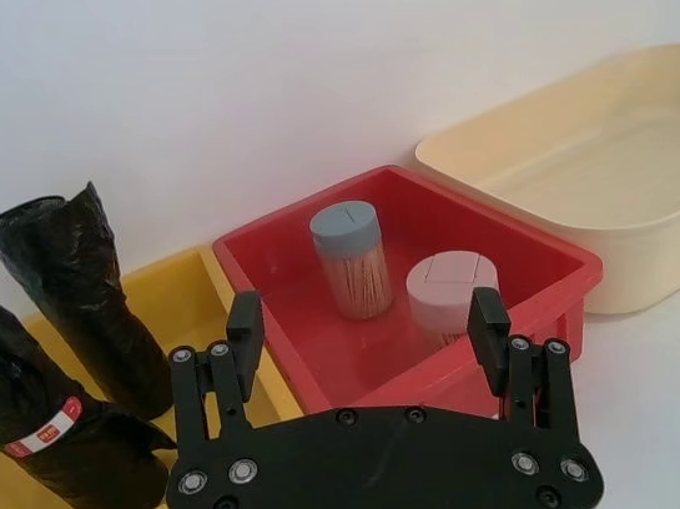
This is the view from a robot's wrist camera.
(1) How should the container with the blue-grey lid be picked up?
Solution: Grip it gently around its sides and keep it upright so that nothing spills out.
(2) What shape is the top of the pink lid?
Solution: Round and flat
(3) The bag at (19,409) nearer to the lens than the point at (628,6)? (Y/N)
Solution: Y
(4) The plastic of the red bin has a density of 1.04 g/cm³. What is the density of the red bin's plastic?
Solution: The red bin's plastic has a density of 1.04 g/cm³.
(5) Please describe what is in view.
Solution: Three open bins, one yellow, one red and one cream, stand side by side against a pale wall. The yellow bin holds two rolls of black plastic bags, the red bin holds two small containers of thin wooden sticks, and the cream bin looks empty. The black fingers of a gripper reach in from the bottom edge.
